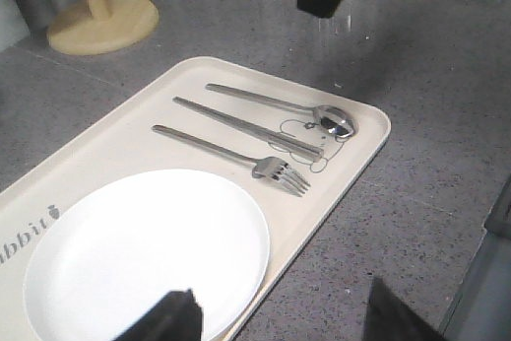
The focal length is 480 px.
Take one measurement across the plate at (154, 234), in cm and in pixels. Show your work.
Real span ≈ 18.1 cm
Edge pixels: (25, 279), (268, 246)
Span in pixels = √((268 − 25)² + (279 − 246)²) = 245 px
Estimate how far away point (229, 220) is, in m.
0.397
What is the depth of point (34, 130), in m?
0.519
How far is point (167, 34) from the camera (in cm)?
63.4
